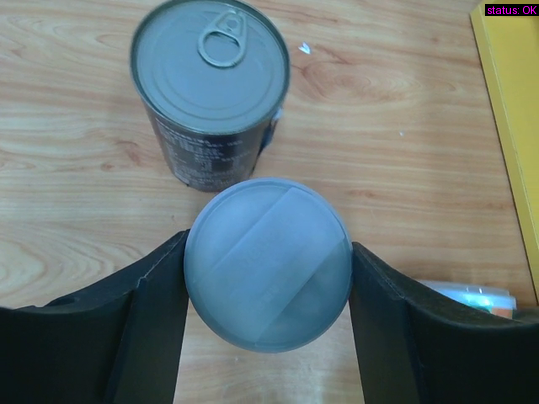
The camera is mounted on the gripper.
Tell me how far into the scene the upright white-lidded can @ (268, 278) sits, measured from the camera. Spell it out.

twelve centimetres

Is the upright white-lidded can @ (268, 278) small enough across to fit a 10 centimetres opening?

yes

